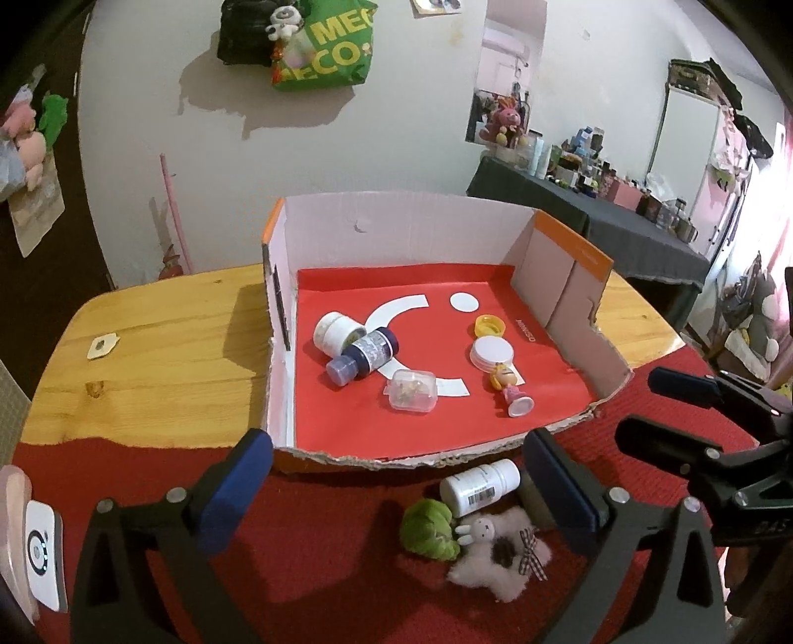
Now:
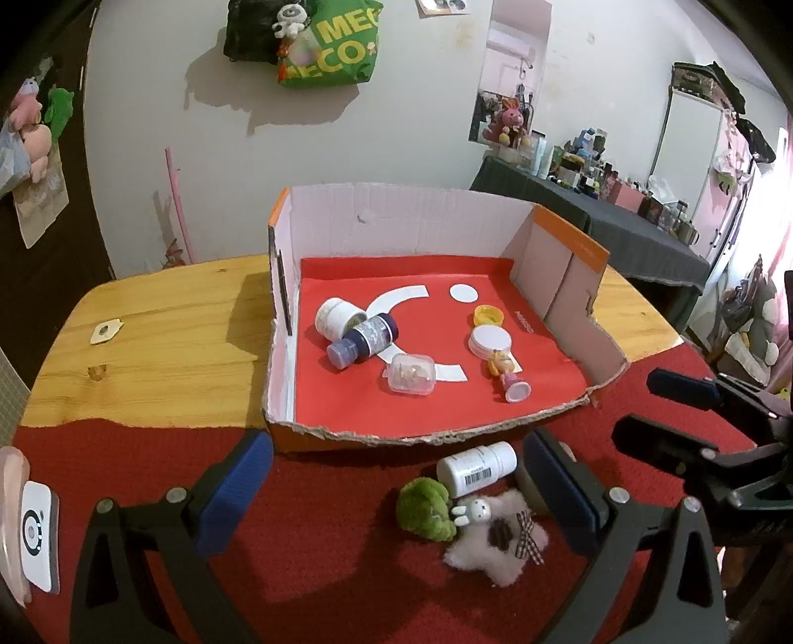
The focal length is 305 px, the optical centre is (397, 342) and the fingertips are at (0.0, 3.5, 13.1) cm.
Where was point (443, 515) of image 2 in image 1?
[447, 536]
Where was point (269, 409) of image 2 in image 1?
[269, 431]
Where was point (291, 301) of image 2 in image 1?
[288, 315]
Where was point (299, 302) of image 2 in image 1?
[296, 316]
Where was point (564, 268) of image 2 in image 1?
[566, 275]
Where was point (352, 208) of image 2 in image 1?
[348, 217]
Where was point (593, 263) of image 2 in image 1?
[596, 271]
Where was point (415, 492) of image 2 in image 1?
[418, 514]
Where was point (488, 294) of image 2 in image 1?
[489, 302]
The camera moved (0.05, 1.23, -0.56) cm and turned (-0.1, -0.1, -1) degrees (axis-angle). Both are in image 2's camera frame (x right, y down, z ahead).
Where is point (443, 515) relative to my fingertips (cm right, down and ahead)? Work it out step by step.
Same point in image 1: (447, 536)
Lens distortion: too large to triangulate
Depth by eye ≈ 15.5 cm
Right of the camera ≈ 2.7 cm
Down from the camera ≈ 10.0 cm
From the fingertips = (right, down, depth) - fingertips = (2.7, 10.0, 15.5) - (0.0, 3.5, 13.1) = (2.7, 6.5, 2.4) cm
Between the fingers? no
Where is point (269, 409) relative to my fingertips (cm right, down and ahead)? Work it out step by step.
Same point in image 1: (269, 431)
Lens distortion: too large to triangulate
Depth by eye ≈ 16.1 cm
Right of the camera ≈ -7.3 cm
Down from the camera ≈ 3.8 cm
From the fingertips = (right, down, depth) - fingertips = (-7.3, 3.8, 16.1) - (0.0, 3.5, 13.1) = (-7.3, 0.3, 3.0) cm
Between the fingers? no
